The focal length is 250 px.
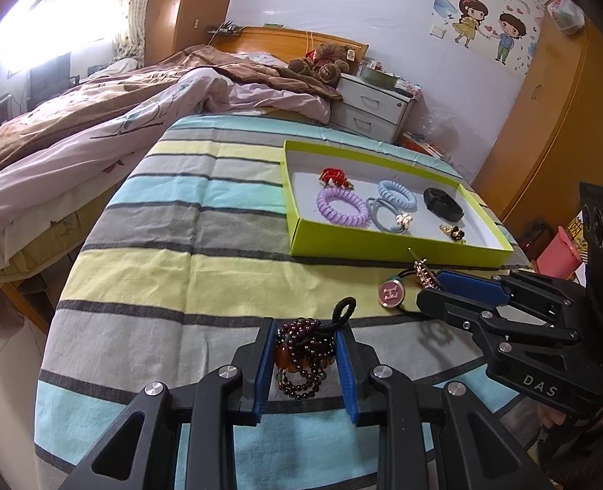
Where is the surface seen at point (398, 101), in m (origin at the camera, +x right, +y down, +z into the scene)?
(0.486, -0.742, 1.053)

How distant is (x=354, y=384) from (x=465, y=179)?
1851 mm

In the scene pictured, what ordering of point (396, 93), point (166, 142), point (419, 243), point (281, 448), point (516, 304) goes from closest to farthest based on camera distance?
point (281, 448)
point (516, 304)
point (419, 243)
point (166, 142)
point (396, 93)

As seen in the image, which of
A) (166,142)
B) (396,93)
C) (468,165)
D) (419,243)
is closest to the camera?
(419,243)

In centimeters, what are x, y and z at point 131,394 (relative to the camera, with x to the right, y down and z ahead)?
(-8.8, 7.4, 8.7)

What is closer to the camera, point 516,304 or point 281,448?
point 281,448

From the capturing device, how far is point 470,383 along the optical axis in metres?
0.132

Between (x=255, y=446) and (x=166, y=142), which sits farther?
(x=166, y=142)

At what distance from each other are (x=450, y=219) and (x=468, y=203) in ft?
0.216

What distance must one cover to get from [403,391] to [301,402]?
69 millimetres

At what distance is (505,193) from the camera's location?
82.8 cm

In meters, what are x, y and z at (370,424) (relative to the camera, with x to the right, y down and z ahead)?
(0.022, 0.056, 0.061)

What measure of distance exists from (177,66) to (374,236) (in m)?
2.058

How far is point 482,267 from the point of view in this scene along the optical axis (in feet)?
0.786

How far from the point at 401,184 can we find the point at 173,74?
1417mm

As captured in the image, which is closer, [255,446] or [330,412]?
[255,446]

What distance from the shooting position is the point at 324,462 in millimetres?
88

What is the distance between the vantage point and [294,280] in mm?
169

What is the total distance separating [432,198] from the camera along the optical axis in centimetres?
28.3

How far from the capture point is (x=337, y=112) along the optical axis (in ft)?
4.085

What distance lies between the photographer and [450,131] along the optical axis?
52.66 inches

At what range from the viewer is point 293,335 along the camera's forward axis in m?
0.107

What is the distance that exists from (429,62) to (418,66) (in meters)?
0.087
